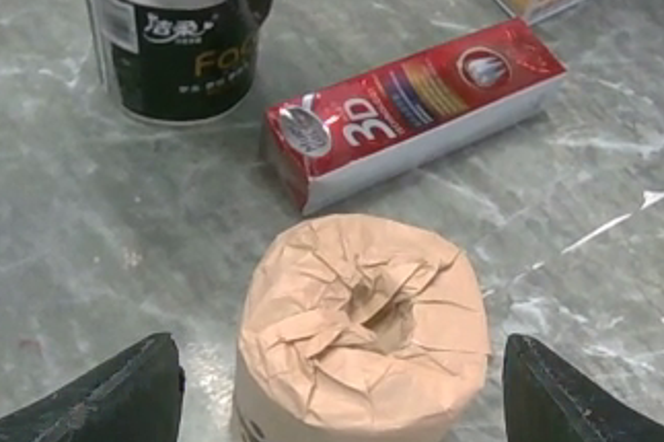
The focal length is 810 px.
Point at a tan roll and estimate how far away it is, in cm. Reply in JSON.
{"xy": [362, 346], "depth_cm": 32.7}
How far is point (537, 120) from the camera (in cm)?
55.4
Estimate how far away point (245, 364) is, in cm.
32.2
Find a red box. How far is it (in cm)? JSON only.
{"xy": [344, 136], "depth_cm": 47.3}
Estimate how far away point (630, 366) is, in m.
0.476
